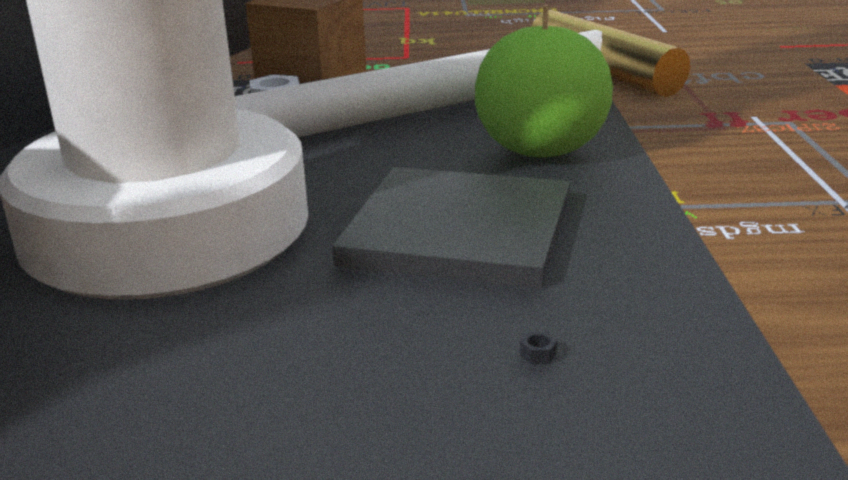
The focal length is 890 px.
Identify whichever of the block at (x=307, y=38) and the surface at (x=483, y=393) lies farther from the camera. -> block at (x=307, y=38)
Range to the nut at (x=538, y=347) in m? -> 0.262
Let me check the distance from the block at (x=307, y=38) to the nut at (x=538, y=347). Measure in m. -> 0.285
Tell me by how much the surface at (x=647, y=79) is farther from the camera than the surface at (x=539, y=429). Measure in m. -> 0.239
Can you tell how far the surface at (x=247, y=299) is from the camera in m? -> 0.302
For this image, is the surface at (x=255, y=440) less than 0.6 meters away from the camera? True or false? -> true
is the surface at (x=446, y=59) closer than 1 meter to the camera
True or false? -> true
